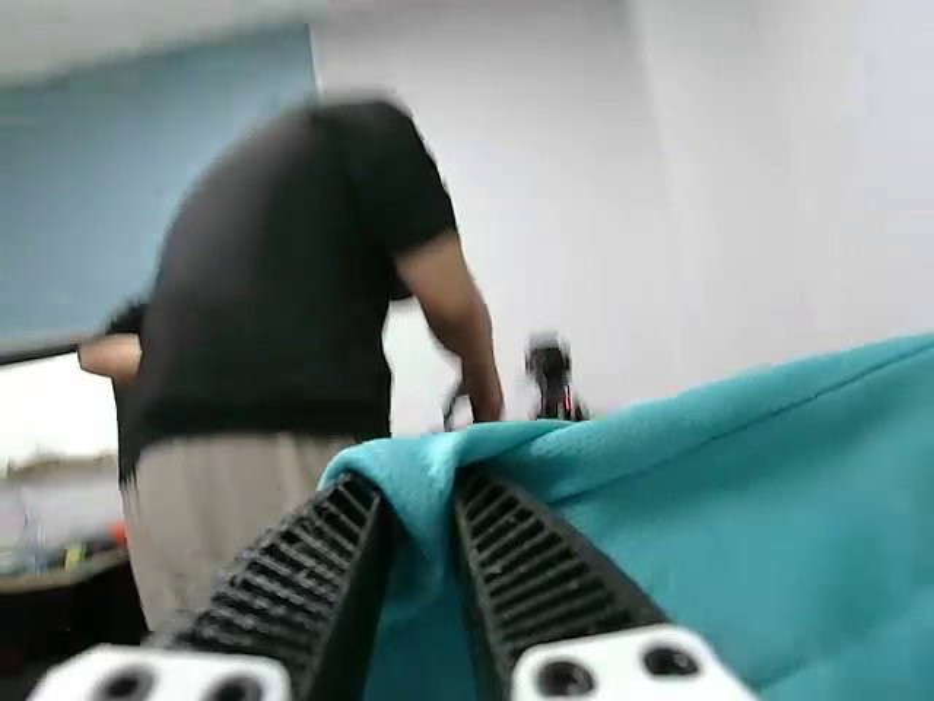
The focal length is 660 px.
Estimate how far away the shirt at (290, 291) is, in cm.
74.0
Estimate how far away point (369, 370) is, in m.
0.765
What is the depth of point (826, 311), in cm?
116.5
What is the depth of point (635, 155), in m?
1.543
